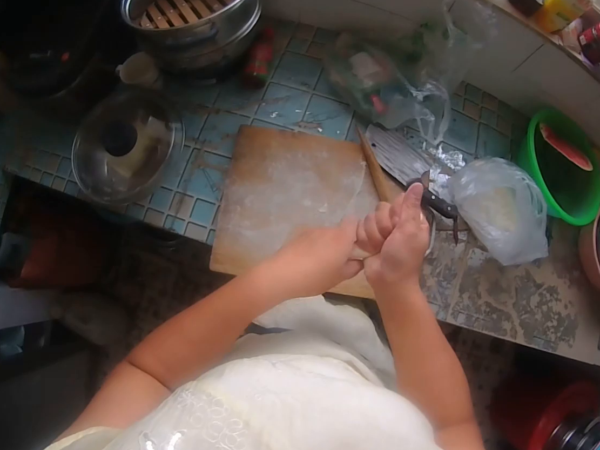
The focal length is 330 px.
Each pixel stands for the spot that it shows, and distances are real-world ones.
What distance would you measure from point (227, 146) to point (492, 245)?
22.43 inches

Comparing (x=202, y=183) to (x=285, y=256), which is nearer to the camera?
(x=285, y=256)

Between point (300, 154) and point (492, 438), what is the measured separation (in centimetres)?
162.3

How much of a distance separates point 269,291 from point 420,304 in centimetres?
16.2

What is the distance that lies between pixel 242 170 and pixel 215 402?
491 millimetres

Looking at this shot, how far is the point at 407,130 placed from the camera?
2.274 feet

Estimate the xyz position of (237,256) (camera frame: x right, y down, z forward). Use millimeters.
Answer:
(-116, 58, 611)

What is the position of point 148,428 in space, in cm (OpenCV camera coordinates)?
(-10.1, 13.1, 17.1)

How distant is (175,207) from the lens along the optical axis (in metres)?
0.65

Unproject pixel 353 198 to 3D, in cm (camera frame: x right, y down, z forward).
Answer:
(10.2, -5.1, 63.2)

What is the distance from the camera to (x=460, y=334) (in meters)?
1.35

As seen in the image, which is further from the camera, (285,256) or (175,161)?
(175,161)

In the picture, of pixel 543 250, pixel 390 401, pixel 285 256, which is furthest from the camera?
pixel 543 250

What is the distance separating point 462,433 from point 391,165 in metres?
0.50

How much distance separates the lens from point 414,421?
0.22 m

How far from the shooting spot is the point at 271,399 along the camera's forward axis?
0.21 metres

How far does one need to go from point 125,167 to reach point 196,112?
0.19 meters

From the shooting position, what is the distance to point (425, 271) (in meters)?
0.64

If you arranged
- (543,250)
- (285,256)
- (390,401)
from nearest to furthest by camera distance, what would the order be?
(390,401), (285,256), (543,250)

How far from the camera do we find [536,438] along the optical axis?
885 mm

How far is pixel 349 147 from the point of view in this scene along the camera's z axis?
0.65 metres

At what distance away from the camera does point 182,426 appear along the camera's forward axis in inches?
7.03
